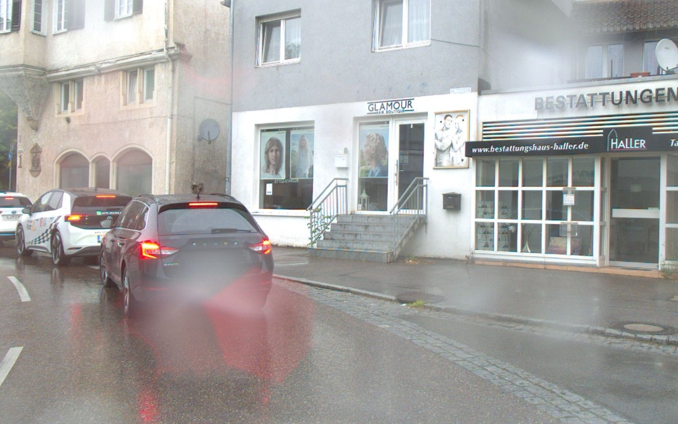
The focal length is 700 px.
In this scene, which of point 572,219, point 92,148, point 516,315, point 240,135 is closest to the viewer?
point 516,315

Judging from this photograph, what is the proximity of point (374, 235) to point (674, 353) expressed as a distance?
915 centimetres

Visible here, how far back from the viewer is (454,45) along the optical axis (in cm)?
1608

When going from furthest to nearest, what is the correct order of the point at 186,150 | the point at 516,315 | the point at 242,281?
the point at 186,150 → the point at 516,315 → the point at 242,281

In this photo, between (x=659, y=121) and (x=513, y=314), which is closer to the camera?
(x=513, y=314)

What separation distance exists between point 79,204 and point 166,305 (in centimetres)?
719

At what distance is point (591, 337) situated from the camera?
810 centimetres

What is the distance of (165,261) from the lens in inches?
316

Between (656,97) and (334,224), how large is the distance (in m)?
7.59

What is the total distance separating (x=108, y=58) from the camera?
23496 millimetres

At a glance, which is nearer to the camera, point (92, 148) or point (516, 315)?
point (516, 315)

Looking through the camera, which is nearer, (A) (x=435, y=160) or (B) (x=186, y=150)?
(A) (x=435, y=160)

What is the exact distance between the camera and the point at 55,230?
1435cm

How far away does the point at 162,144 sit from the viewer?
22.1 meters

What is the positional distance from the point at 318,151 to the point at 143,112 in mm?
7537

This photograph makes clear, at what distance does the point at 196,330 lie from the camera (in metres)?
7.91

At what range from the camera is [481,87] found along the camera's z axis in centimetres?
1582

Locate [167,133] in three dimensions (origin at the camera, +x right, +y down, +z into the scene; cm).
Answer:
(-542, -237, 2194)

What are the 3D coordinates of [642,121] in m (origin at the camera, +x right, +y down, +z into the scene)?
(6.32, -1.78, 14.42)

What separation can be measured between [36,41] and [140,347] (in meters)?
21.0

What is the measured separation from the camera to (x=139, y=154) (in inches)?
910

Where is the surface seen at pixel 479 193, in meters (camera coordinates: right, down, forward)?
(3.08, -0.40, 15.27)

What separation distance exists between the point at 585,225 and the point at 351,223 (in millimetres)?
5302
